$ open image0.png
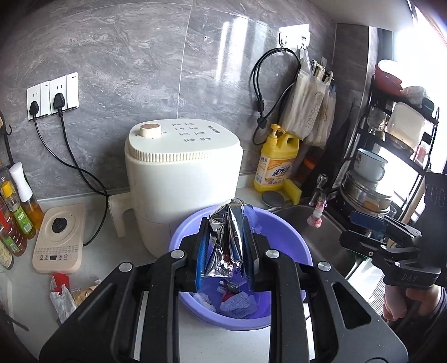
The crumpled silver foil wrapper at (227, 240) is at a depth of 10 centimetres.
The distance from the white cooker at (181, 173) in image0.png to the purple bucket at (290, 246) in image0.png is 20 centimetres.
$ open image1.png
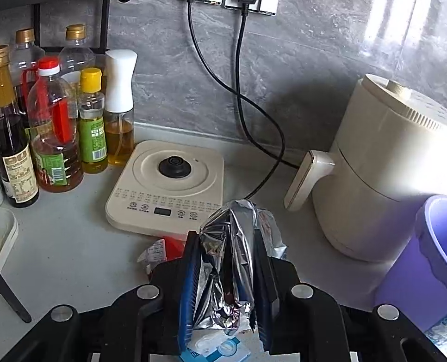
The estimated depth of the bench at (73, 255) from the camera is 34 centimetres.
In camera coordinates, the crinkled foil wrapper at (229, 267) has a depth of 10 centimetres.
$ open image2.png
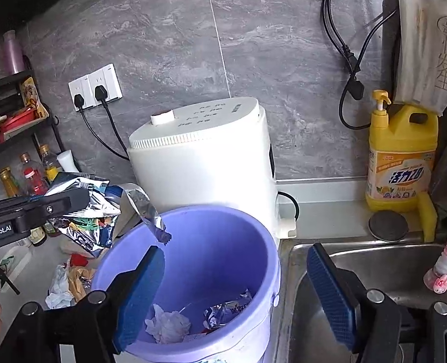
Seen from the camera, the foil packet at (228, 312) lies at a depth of 31 centimetres.
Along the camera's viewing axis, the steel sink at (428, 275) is 25 centimetres out.
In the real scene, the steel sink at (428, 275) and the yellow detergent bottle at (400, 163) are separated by 21 centimetres, point to point.
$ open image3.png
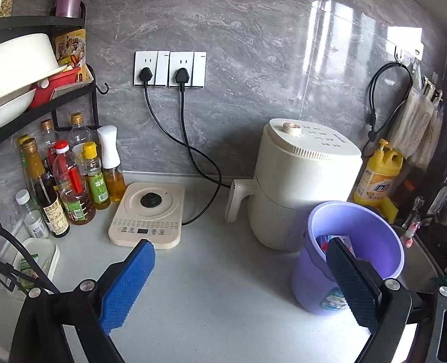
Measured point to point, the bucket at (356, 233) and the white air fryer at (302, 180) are 18 centimetres apart.
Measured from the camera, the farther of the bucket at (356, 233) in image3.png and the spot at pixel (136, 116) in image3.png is the spot at pixel (136, 116) in image3.png.
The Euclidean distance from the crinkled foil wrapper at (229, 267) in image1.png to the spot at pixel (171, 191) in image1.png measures 35 centimetres.
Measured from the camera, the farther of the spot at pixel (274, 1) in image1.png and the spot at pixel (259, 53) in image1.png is the spot at pixel (259, 53) in image1.png.
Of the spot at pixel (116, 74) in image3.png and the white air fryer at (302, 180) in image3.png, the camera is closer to the white air fryer at (302, 180) in image3.png.
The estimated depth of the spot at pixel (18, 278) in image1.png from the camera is 29 centimetres.
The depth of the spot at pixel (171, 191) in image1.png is 44 centimetres.
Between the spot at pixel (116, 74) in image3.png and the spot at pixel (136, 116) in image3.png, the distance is 13 centimetres.
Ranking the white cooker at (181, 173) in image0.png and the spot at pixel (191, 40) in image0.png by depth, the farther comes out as the spot at pixel (191, 40) in image0.png.
